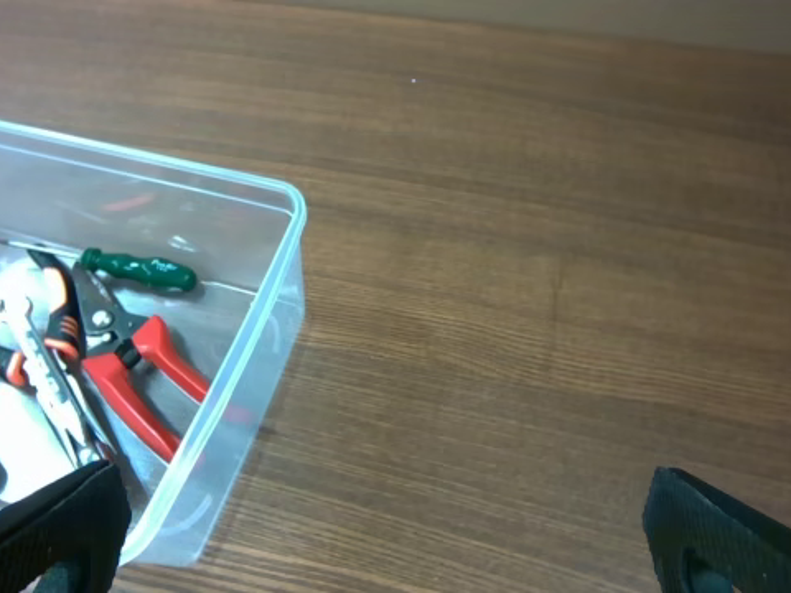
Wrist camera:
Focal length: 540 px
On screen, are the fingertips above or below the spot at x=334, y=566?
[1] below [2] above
2
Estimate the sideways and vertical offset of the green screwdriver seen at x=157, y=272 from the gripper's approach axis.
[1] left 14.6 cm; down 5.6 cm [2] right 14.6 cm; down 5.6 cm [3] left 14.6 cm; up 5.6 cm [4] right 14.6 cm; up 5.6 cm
1
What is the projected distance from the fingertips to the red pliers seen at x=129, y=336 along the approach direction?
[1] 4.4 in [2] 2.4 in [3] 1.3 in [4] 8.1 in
4
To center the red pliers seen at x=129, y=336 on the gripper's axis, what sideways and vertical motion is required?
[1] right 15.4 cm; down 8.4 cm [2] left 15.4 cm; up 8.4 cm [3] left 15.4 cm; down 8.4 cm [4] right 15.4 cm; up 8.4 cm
3
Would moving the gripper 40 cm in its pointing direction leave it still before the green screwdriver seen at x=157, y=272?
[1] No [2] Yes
1
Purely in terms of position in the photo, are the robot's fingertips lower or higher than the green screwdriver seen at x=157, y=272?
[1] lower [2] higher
1
